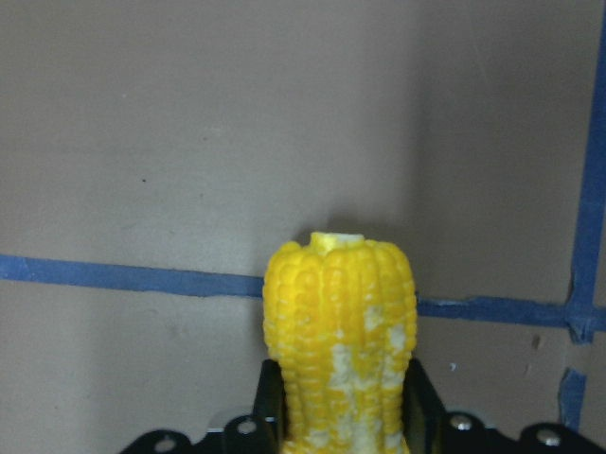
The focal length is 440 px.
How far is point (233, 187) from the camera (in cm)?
17.0
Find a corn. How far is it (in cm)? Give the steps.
Pixel: (342, 331)
Edge pixels: (265, 342), (416, 342)
Span in the image = 416 − 265 = 151 px
Real span ≈ 4.6 cm
Distance from the camera = focal length × real span / span in the image = 440 × 4.6 / 151 = 13.4 cm
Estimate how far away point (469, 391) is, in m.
0.173
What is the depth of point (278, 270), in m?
0.135
